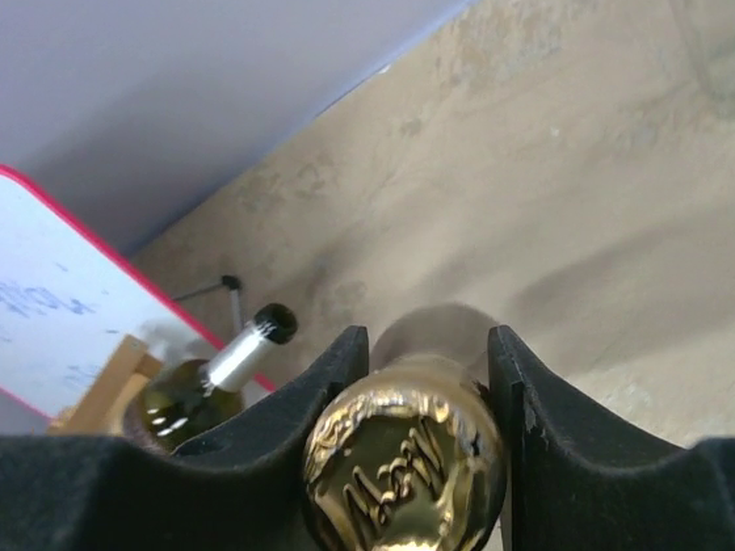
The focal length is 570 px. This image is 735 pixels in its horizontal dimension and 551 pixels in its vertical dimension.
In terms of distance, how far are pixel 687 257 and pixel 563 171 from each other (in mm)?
112

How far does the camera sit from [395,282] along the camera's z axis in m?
0.51

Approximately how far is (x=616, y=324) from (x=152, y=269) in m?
0.56

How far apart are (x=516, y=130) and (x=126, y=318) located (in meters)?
0.36

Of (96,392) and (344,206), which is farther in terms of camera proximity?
(344,206)

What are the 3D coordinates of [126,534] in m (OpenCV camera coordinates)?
(-0.016, 0.017, 0.039)

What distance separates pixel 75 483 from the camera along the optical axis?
35 mm

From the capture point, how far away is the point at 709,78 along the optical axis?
349 mm

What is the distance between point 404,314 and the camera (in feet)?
1.65

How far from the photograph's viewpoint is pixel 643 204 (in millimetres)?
387

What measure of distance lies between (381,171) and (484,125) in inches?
4.29

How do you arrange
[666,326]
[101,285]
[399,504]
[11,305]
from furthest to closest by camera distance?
[11,305] → [101,285] → [666,326] → [399,504]

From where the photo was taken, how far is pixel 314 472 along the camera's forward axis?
8.2 cm

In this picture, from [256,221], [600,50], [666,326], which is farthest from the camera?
[256,221]

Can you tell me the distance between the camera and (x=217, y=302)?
65.3cm

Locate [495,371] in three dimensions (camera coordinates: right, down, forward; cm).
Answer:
(2.8, 2.1, 12.1)

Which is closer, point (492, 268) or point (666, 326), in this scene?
point (666, 326)

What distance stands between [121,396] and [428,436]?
1.321 feet

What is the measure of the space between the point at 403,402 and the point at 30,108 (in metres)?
0.51

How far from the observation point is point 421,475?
0.09 meters

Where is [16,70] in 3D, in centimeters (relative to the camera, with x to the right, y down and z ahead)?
(-25.8, -15.3, 45.3)

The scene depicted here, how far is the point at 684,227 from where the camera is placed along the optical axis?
0.37 m

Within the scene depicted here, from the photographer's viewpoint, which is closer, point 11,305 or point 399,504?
point 399,504
